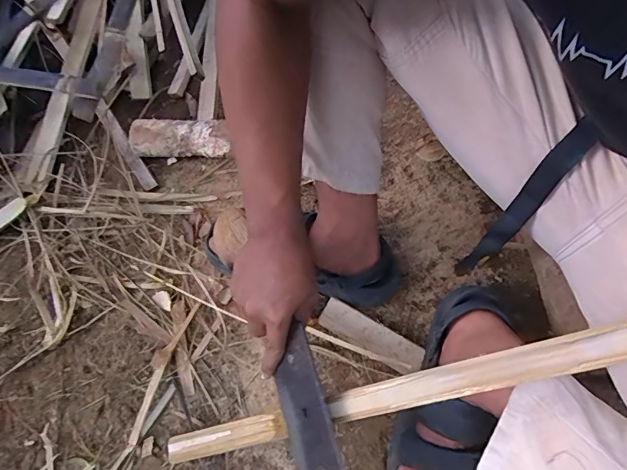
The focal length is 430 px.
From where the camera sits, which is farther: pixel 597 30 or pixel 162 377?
pixel 162 377

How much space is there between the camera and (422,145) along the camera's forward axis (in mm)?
703

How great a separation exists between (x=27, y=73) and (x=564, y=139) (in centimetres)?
73.8

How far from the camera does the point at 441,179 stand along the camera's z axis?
674 millimetres

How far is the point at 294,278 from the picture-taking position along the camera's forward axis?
0.414m

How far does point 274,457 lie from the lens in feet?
1.738

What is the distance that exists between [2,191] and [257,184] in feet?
1.780

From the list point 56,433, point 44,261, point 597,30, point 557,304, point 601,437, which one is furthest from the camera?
point 44,261

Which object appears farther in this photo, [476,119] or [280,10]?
[476,119]

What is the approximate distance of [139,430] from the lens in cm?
55.3

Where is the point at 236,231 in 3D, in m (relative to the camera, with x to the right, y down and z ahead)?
(-0.088, -0.004, 0.493)

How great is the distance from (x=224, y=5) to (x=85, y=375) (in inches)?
20.21

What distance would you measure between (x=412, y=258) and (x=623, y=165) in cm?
33.0

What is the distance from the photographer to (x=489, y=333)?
45.5 centimetres

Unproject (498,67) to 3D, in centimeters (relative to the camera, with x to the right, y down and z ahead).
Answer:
(16.1, -14.5, 36.7)

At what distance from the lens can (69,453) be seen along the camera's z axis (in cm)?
55.3

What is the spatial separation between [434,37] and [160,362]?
0.500 m

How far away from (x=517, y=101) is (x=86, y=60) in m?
0.725

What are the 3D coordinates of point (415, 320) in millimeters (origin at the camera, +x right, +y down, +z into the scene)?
(141, 118, 587)

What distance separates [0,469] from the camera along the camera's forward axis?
549mm

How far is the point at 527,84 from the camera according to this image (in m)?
0.363

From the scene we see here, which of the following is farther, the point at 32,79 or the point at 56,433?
the point at 32,79

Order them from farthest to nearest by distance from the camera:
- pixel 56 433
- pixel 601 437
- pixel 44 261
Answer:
pixel 44 261, pixel 56 433, pixel 601 437
